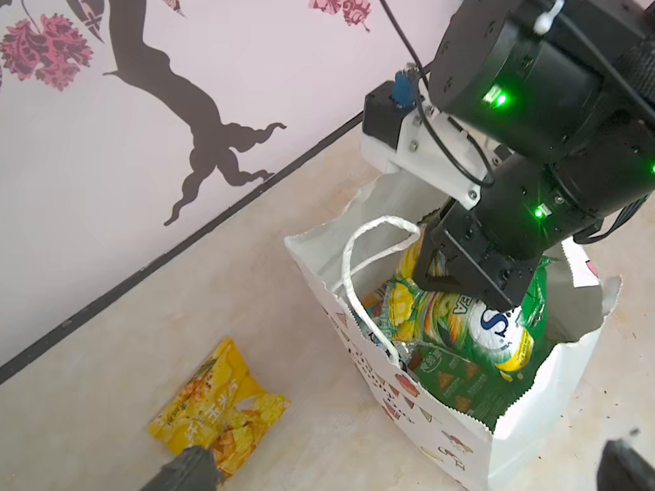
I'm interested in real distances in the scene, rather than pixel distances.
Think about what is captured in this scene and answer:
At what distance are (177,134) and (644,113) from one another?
0.660m

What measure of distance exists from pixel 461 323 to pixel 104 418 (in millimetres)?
517

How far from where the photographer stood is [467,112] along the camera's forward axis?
6.67 inches

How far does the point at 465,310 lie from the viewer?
11.78 inches

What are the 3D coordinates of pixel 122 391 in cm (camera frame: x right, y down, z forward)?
(-26.5, 18.0, 63.6)

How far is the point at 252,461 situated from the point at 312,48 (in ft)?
1.974

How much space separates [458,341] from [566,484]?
0.252m

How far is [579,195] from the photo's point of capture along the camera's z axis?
0.644 feet

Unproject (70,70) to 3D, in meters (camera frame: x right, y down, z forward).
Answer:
(-0.308, -0.203, 0.581)

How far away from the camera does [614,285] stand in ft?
0.845

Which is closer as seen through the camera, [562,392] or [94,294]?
[562,392]

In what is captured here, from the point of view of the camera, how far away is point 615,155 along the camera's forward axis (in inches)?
6.88

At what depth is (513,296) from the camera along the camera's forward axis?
242mm

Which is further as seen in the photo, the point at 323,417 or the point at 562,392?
the point at 323,417

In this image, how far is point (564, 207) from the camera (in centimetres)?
20.7

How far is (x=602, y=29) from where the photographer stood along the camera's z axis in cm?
13.9

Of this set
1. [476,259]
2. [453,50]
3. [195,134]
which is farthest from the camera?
[195,134]

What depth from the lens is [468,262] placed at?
24.2 centimetres

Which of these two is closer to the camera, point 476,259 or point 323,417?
point 476,259

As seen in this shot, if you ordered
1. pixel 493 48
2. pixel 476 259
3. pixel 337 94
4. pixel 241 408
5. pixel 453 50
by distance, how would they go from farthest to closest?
pixel 337 94
pixel 241 408
pixel 476 259
pixel 453 50
pixel 493 48

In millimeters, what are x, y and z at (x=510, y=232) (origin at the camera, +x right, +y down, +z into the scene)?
(107, -7, 236)

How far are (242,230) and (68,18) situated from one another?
338mm
